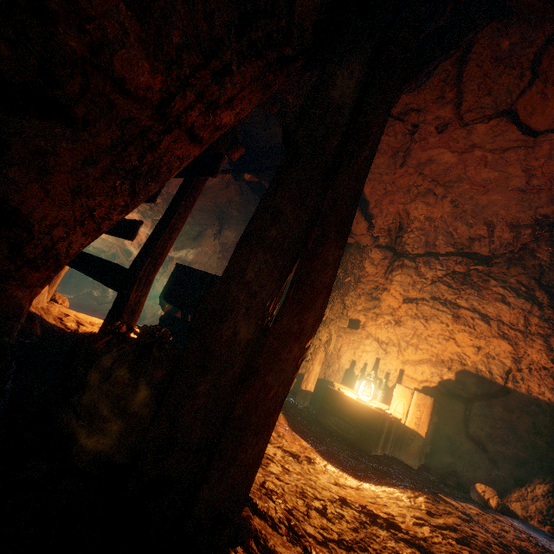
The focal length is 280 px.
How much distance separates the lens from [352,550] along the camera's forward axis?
5.52 feet

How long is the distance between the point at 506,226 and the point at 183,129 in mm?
5836

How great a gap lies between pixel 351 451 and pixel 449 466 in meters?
1.88

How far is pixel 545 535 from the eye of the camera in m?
3.29

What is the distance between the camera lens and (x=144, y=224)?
10.3 meters

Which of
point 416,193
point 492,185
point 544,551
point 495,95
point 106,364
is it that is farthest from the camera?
point 416,193

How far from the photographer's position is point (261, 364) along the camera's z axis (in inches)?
51.3

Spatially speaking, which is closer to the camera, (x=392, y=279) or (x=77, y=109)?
(x=77, y=109)

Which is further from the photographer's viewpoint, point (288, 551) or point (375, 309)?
point (375, 309)

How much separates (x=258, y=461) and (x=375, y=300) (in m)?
5.35

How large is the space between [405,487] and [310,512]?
5.10ft

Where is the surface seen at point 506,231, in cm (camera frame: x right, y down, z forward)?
(420, -83, 507)

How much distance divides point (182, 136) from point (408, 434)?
5.04m

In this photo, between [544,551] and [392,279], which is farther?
[392,279]

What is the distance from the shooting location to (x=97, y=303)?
1212cm

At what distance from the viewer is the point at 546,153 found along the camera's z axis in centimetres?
356

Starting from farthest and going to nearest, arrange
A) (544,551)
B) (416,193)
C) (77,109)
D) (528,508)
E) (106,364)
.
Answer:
(416,193), (528,508), (544,551), (106,364), (77,109)

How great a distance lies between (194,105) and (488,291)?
18.5 ft

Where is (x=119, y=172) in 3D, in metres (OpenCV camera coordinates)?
(-0.79, -0.52, 1.38)

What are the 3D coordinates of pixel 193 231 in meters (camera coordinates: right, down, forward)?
(-3.08, -1.67, 10.20)

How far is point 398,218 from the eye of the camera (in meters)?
5.90

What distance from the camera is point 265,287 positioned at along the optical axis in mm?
1388

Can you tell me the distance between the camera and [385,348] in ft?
19.2
